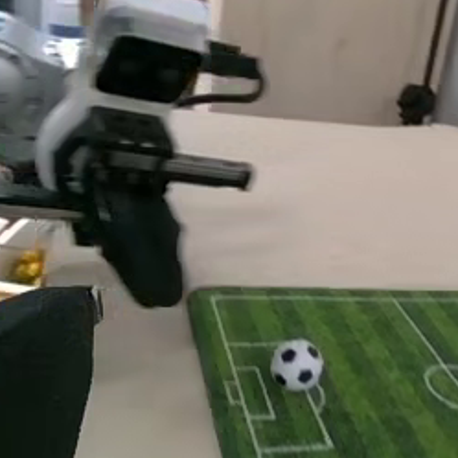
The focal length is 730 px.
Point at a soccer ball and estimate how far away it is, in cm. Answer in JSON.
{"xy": [298, 363], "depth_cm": 30.2}
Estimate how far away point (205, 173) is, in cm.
35.9
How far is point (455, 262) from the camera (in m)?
0.48
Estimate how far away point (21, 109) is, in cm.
37.4
